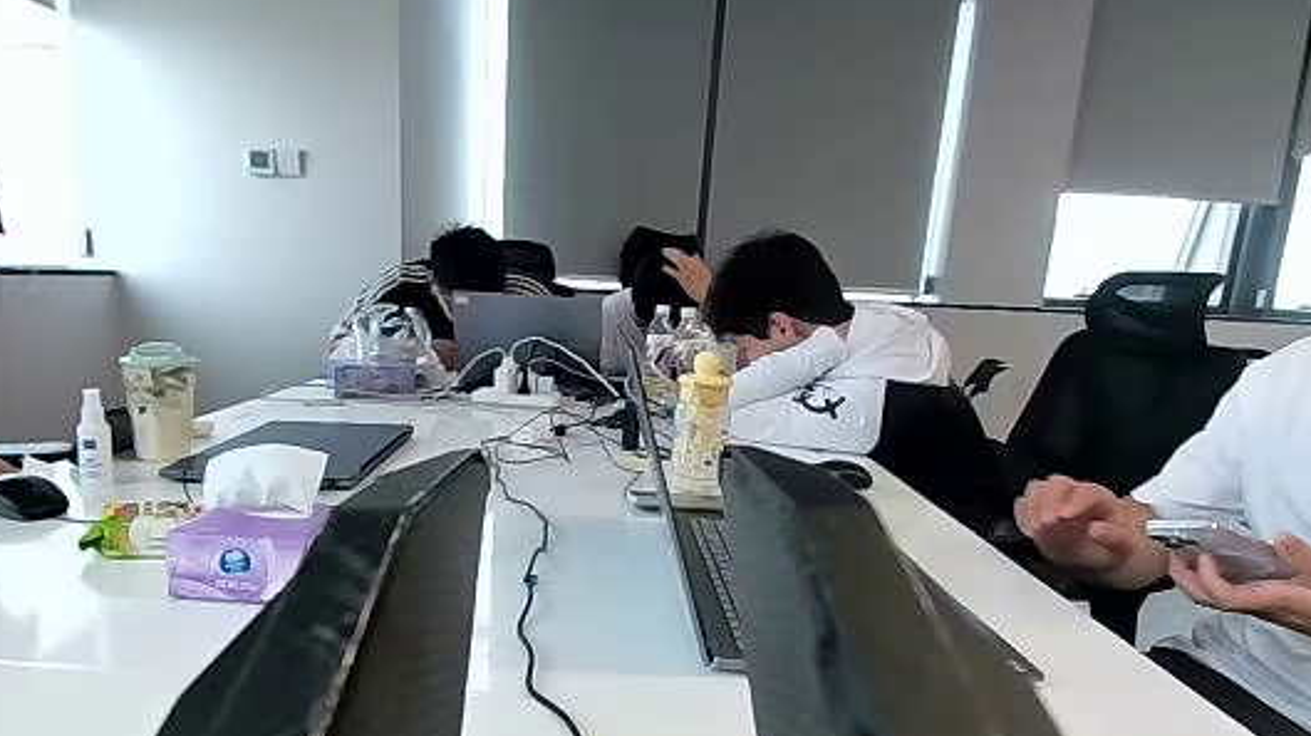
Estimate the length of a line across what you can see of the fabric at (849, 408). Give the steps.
Actual size ≈ 22.7 cm
Edge pixels: (811, 335), (870, 449)
Size in pixels = √((870 − 811)² + (449 − 335)²) = 128 px
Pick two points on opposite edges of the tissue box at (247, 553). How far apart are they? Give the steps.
Actual size ≈ 7.3 cm
Edge pixels: (247, 513), (249, 600)
Size in pixels = √((249 − 247)² + (600 − 513)²) = 87 px
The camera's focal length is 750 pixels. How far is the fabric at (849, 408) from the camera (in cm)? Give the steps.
Depth = focal length × actual size / size in pixels = 750 × 22.7 / 128 = 133.0 cm
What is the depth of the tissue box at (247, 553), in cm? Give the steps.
Depth = focal length × actual size / size in pixels = 750 × 7.3 / 87 = 62.9 cm
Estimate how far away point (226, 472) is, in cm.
67.5
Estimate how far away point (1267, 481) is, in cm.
84.3
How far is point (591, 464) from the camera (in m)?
1.192
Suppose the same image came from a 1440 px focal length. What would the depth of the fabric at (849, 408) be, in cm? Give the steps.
Depth = focal length × actual size / size in pixels = 1440 × 22.7 / 128 = 255.4 cm
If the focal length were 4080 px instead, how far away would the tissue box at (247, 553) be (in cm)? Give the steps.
Depth = focal length × actual size / size in pixels = 4080 × 7.3 / 87 = 342.3 cm
